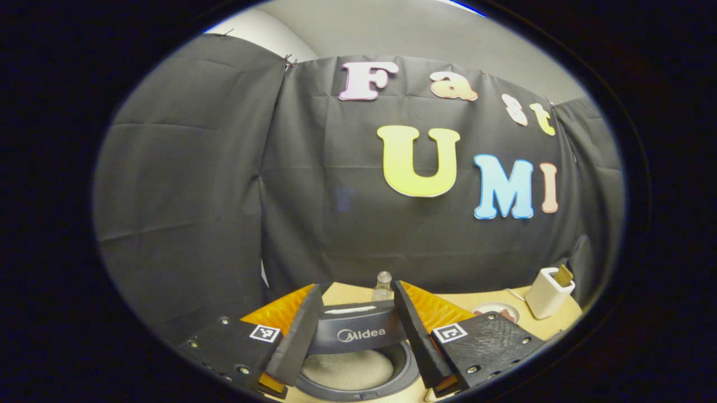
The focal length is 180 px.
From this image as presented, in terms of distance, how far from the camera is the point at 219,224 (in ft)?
1.80

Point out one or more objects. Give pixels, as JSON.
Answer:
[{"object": "inner pot", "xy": [353, 369]}]

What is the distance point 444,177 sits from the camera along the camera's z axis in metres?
0.66

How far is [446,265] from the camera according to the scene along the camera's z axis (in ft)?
2.14

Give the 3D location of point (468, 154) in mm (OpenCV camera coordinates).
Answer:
(482, -236, 647)

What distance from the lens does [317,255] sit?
0.79 m

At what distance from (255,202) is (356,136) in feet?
1.87

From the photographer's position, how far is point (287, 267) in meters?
0.80

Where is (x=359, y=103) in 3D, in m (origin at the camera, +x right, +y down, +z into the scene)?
(0.011, -0.536, 0.742)

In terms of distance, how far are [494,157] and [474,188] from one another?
0.21m

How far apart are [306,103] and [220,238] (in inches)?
32.98

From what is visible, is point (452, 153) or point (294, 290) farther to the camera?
point (294, 290)

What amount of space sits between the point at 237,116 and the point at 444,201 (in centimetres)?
99.9

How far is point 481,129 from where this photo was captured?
0.62 metres

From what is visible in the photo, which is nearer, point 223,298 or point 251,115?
point 223,298

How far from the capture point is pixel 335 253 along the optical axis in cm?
75.9

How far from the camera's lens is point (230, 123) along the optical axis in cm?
56.6

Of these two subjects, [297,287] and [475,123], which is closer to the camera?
[475,123]
